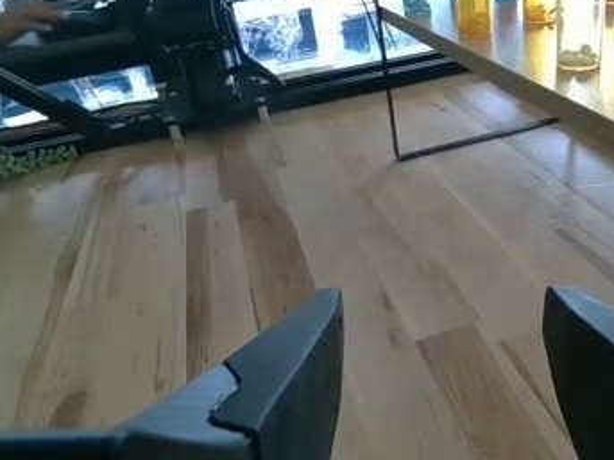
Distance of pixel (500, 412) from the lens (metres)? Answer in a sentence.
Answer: From the viewpoint of this photo, pixel (500, 412) is 0.281 m away.
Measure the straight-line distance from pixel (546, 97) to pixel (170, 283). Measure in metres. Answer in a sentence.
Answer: In the real scene, pixel (546, 97) and pixel (170, 283) are separated by 0.299 m, point to point.
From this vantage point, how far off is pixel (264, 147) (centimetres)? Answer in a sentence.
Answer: Relative to the camera, pixel (264, 147) sits at a depth of 64.6 cm.
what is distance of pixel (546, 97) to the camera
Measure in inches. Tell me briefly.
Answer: The depth of pixel (546, 97) is 10.0 in.
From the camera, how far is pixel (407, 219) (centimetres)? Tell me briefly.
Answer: In camera coordinates, pixel (407, 219) has a depth of 45.8 cm.
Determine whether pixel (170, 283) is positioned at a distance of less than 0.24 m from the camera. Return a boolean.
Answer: False
